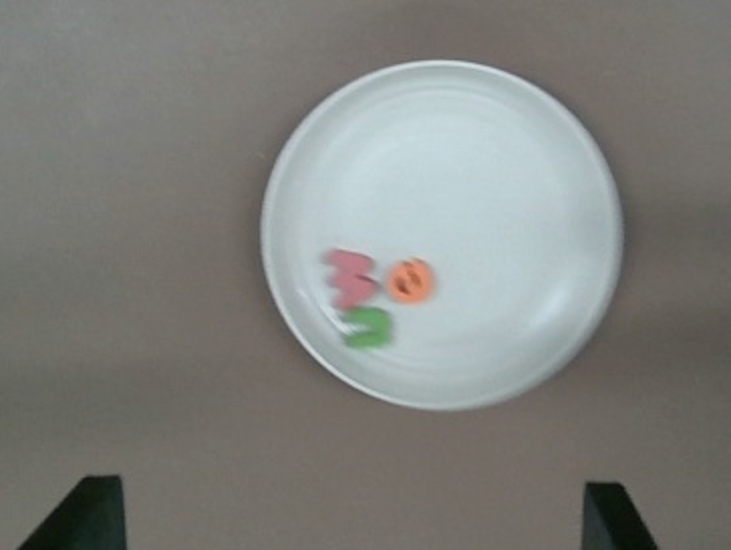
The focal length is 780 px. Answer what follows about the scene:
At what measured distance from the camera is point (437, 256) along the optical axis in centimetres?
45.5

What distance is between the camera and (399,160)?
1.454ft

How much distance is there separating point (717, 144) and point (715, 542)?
249 mm

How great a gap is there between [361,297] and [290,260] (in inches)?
1.82

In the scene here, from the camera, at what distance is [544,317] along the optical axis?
45.4cm

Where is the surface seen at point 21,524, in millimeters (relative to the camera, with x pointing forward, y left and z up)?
(532, 224, -162)

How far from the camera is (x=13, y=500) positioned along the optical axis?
20.81 inches

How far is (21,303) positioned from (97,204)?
0.081m

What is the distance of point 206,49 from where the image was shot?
44.6 cm

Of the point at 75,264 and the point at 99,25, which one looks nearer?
the point at 99,25

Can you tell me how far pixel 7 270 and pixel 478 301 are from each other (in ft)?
0.945

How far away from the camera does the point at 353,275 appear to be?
1.508ft

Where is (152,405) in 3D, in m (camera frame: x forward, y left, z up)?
(0.503, 0.133, -0.081)

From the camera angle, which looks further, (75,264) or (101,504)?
(75,264)

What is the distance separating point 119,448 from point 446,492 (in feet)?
0.683

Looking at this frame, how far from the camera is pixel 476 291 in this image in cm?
45.8

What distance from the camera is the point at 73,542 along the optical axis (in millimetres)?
131

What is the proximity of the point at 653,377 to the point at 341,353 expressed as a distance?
0.188m

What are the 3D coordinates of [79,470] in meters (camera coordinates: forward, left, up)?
(0.519, 0.182, -0.124)

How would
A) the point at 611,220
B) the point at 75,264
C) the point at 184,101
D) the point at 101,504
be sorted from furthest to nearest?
the point at 75,264 > the point at 184,101 > the point at 611,220 > the point at 101,504

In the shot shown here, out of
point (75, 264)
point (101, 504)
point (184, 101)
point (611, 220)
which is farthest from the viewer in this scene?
point (75, 264)

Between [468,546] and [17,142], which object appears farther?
[468,546]

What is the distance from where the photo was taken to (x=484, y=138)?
1.425 ft
